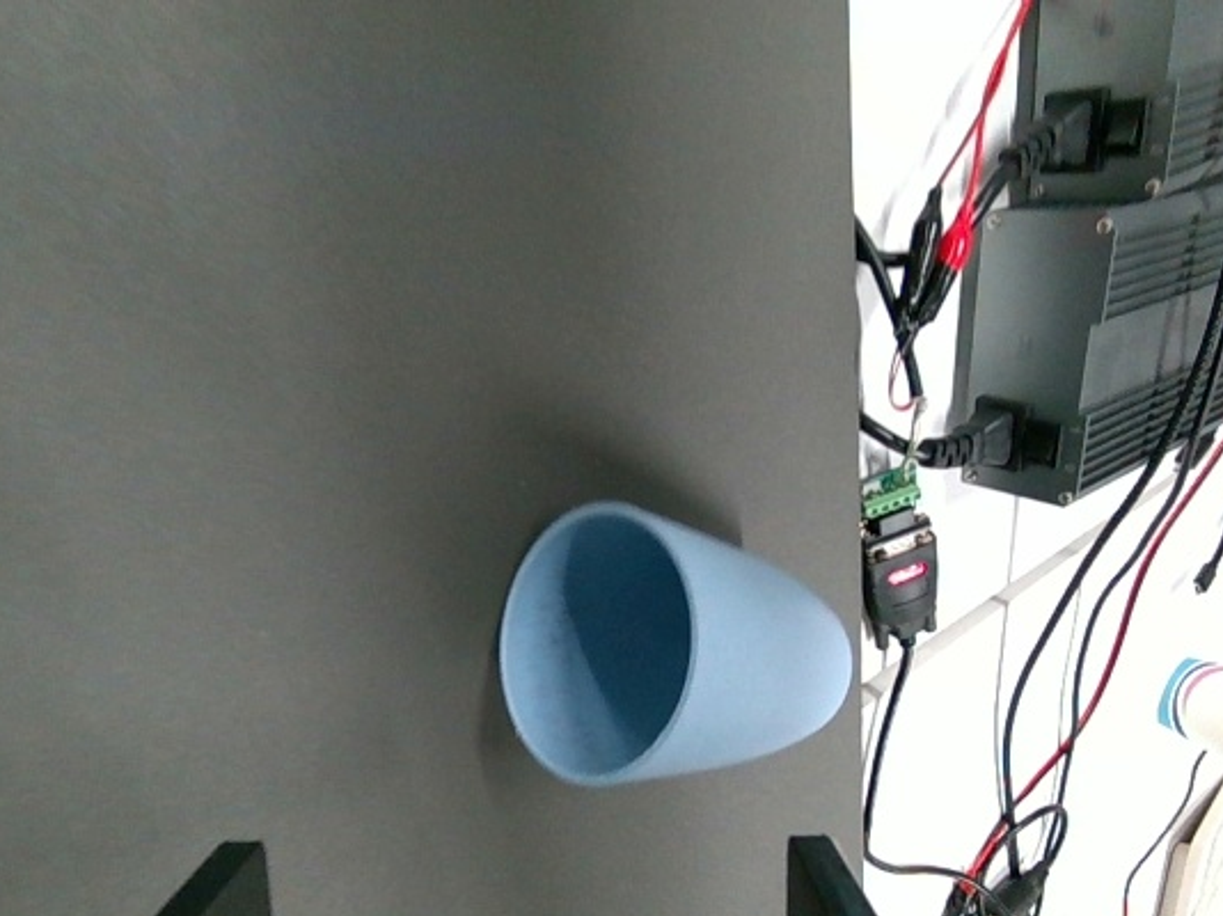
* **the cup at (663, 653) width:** 7.9 centimeters
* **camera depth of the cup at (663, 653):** 31.8 centimeters
